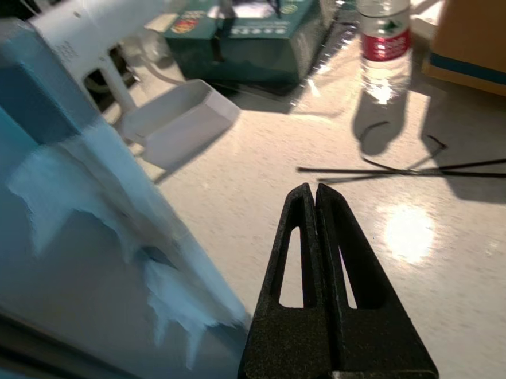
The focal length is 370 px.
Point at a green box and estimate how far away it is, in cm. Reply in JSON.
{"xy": [262, 50], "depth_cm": 54.0}
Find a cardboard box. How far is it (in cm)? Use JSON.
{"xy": [504, 42], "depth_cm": 38.6}
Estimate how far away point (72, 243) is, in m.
0.117
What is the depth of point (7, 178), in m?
0.095
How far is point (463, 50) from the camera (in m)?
0.412
